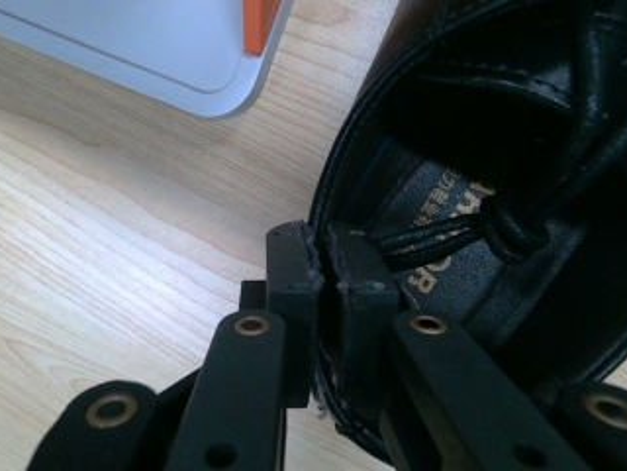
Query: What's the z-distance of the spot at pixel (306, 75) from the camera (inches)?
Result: 7 in.
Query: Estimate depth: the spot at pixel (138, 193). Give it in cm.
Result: 20 cm.
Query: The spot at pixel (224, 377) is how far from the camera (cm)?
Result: 6 cm.
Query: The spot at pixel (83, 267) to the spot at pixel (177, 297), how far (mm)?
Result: 54 mm.
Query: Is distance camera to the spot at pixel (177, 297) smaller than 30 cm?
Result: Yes.
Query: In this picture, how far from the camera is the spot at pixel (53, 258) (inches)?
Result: 8 in.
